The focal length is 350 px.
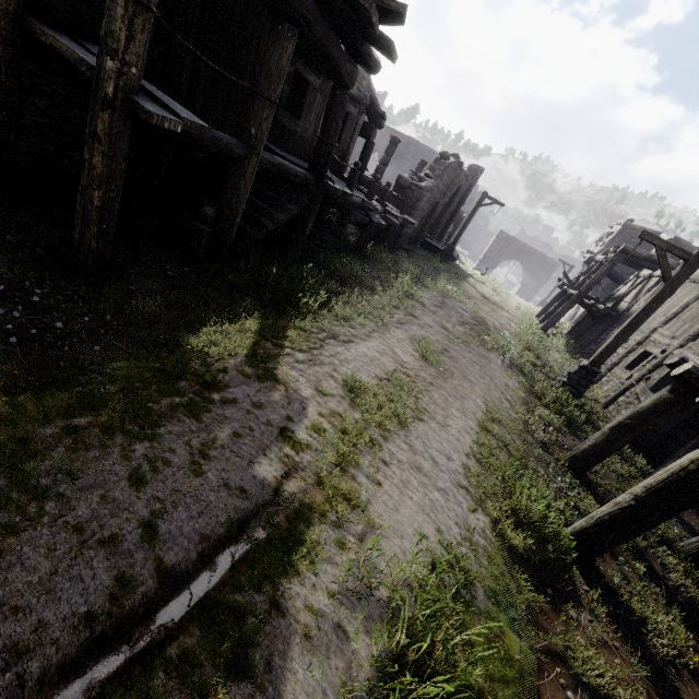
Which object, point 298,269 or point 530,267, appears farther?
point 530,267

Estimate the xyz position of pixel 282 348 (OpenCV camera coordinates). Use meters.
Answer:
(-1.01, -0.01, 5.26)

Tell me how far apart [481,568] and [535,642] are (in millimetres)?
830

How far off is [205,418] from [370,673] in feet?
8.23

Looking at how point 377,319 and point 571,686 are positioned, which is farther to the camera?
point 377,319

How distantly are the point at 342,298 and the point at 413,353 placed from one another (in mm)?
2146

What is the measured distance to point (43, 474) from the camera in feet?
8.09

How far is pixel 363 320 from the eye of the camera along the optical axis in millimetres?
7395

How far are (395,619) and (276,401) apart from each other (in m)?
2.50

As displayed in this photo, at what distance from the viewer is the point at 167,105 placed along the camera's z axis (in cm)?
441

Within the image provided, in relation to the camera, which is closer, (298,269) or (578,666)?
(578,666)

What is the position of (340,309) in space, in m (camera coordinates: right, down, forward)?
(-0.20, -0.86, 7.57)

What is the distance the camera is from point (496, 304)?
60.2ft

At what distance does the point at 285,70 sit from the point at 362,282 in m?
5.74

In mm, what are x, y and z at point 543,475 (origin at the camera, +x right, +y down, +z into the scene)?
(3447, 2243, 6215)

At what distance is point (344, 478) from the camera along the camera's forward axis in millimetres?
3812

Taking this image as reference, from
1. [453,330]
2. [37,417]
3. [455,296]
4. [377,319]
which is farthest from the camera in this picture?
[455,296]

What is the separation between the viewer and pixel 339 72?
22.3 feet

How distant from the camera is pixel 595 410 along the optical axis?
36.0 ft

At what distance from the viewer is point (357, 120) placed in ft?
39.3

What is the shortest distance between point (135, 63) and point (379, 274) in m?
8.89

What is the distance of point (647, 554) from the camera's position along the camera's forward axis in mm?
5832

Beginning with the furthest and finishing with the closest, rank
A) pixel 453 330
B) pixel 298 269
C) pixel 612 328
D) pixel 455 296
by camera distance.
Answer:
1. pixel 612 328
2. pixel 455 296
3. pixel 453 330
4. pixel 298 269
